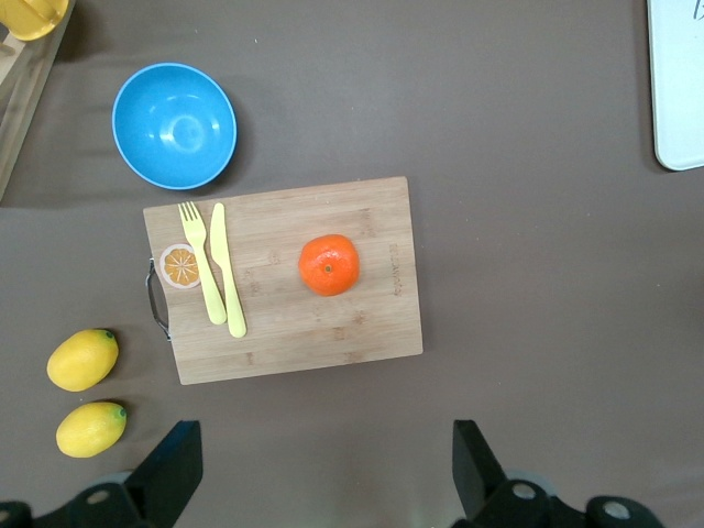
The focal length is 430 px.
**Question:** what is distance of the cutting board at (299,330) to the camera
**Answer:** Close to 56.0cm.

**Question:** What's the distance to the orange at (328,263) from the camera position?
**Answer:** Approximately 48.8cm.

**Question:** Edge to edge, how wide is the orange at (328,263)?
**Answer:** I'd say 7.0cm.

